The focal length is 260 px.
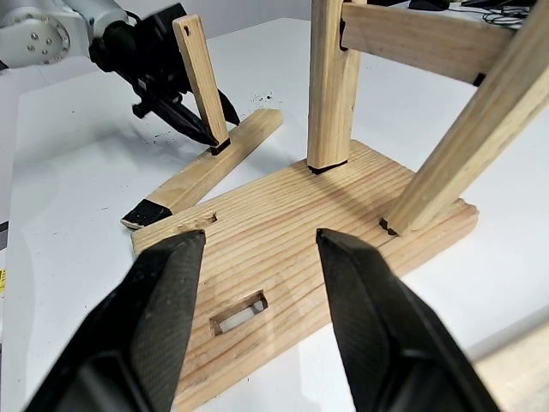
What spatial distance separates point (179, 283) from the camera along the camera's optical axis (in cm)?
7.7

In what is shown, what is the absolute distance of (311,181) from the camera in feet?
0.755

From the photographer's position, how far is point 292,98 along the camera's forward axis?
408mm

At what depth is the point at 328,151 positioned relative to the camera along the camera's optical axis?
0.229 meters

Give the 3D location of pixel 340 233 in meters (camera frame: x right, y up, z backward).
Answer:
(0.026, -0.005, -0.097)

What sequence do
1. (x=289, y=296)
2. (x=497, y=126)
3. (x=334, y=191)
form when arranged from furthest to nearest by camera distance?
(x=334, y=191)
(x=289, y=296)
(x=497, y=126)

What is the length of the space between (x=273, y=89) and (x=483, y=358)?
0.435m

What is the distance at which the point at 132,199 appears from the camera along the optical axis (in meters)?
0.284

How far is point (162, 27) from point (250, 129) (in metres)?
0.132

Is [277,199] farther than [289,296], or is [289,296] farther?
[277,199]

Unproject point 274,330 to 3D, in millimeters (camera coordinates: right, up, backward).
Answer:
(2, -62, -147)

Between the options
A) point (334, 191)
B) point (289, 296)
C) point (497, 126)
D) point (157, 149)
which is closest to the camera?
point (497, 126)

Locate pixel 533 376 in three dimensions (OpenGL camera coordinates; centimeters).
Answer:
(13.5, -8.0, -13.0)

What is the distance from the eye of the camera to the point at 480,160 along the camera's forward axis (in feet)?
0.430

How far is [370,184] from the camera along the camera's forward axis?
217mm

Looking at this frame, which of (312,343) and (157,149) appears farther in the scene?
(157,149)

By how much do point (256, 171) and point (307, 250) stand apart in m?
0.144

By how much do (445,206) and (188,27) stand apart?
237mm

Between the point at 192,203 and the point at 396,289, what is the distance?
0.229 meters

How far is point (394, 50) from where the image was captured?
5.86 inches

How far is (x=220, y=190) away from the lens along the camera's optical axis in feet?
0.907

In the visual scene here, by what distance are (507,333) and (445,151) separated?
0.116 metres

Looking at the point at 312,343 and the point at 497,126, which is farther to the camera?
the point at 312,343
